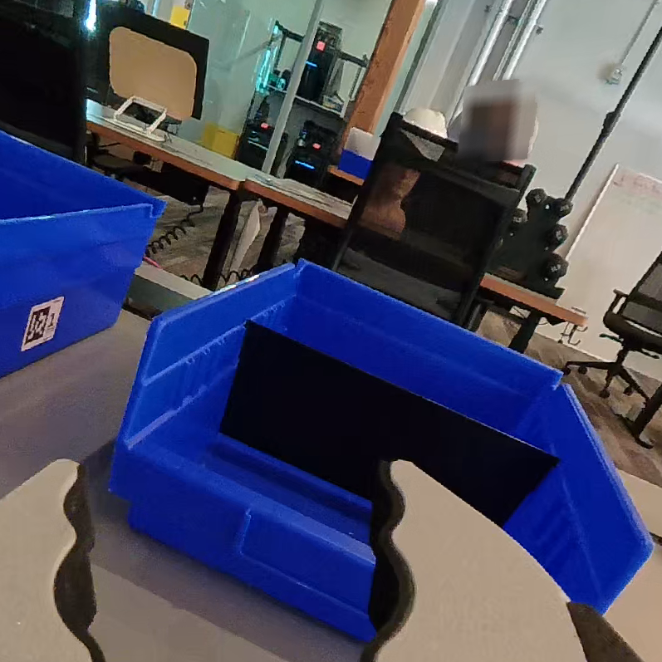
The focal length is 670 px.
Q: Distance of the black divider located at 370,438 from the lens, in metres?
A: 0.410 m
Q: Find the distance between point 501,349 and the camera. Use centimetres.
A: 53.2 cm
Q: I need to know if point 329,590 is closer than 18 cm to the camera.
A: No
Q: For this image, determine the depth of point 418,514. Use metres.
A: 0.108 m
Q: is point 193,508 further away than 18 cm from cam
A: Yes
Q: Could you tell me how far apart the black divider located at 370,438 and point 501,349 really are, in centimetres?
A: 16.4 cm
